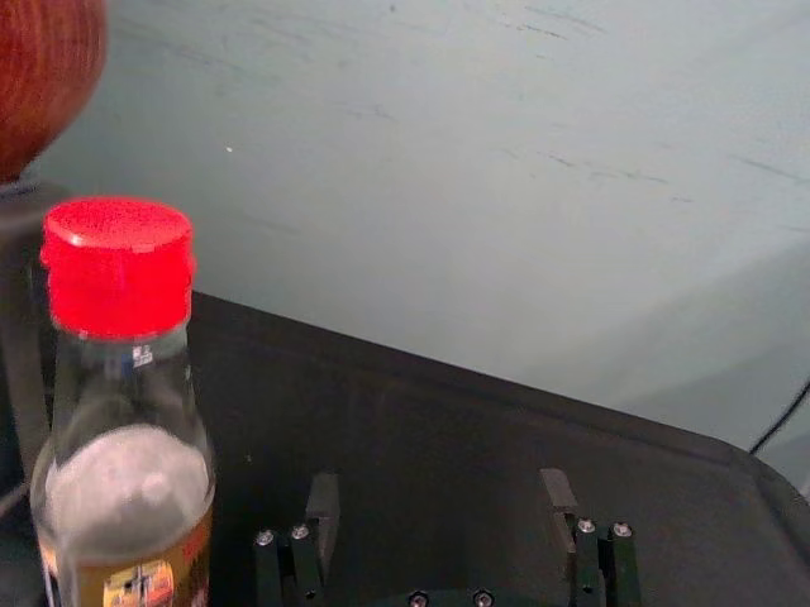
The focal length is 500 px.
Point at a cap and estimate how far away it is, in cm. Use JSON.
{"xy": [117, 252], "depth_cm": 9.7}
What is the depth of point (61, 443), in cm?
12.7
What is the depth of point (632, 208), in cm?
61.1
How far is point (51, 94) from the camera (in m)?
0.117
